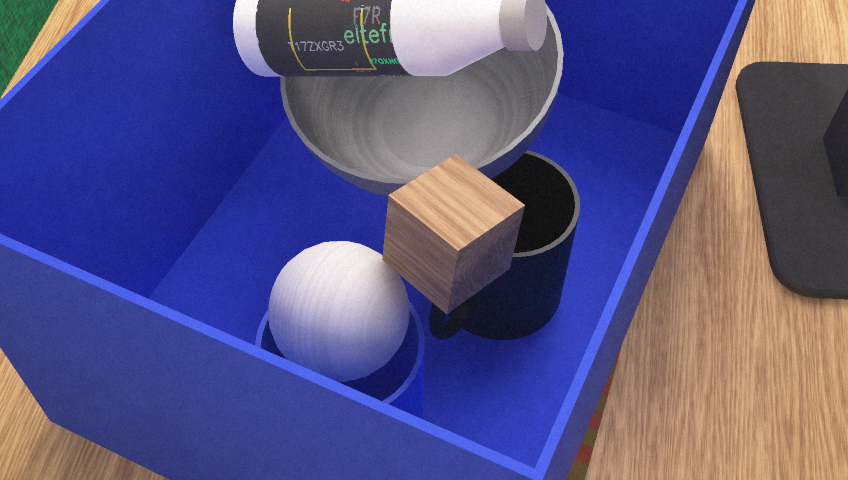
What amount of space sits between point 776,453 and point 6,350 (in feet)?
1.476

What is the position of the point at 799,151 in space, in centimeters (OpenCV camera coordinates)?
(27.7, -6.5, 73.1)

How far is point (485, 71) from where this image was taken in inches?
24.60

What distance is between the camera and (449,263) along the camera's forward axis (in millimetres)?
457

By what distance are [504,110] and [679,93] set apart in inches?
6.91

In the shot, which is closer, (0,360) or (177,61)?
(177,61)

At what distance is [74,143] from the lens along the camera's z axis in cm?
52.5

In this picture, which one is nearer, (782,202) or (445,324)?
(445,324)

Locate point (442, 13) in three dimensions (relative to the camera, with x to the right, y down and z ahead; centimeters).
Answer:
(0.9, -11.0, 48.0)

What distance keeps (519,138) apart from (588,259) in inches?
6.94

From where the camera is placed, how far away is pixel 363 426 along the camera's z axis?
15.43 inches

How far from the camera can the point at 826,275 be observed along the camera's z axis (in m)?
0.666

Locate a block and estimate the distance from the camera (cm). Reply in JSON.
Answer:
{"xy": [451, 232], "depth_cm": 45.4}

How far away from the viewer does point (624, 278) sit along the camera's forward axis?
0.410 m

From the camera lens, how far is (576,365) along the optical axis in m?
0.632

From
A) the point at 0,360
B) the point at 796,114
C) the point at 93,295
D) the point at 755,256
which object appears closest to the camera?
the point at 93,295

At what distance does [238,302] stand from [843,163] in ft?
1.414

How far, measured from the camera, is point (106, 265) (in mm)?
597
